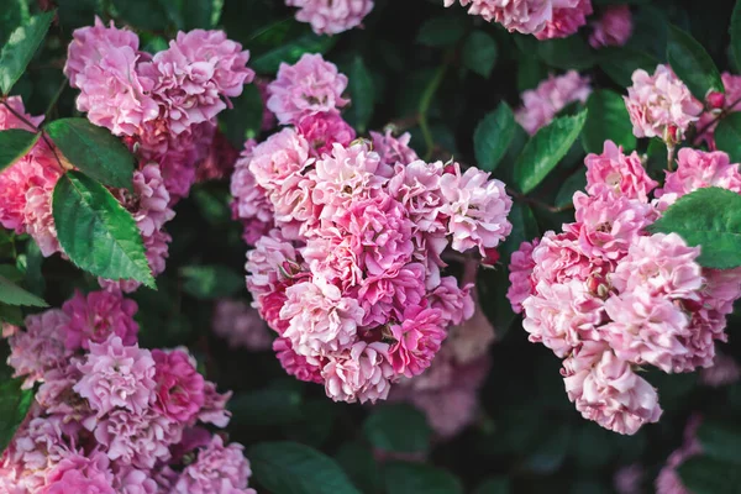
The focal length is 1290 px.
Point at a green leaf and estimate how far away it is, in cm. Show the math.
Location: (98, 230)
Edges: (59, 178), (150, 287)
Apparent size = √((150 - 59)² + (287 - 178)²) = 142 px
Real size ≈ 6.1 cm
Depth = focal length · real size / apparent size = 1290 · 6.1 / 142 = 55.4 cm
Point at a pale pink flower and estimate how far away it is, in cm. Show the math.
Location: (611, 394)
Edges: (565, 367), (657, 420)
Apparent size = √((657 - 565)² + (420 - 367)²) = 106 px
Real size ≈ 4.3 cm
Depth = focal length · real size / apparent size = 1290 · 4.3 / 106 = 52.3 cm
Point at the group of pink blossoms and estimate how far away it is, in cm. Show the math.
Location: (355, 240)
Edges: (300, 59), (399, 378)
Apparent size = √((399 - 300)² + (378 - 59)²) = 334 px
Real size ≈ 14.2 cm
Depth = focal length · real size / apparent size = 1290 · 14.2 / 334 = 54.8 cm
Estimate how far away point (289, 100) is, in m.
0.60
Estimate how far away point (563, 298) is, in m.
0.52
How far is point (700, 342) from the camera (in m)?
0.53
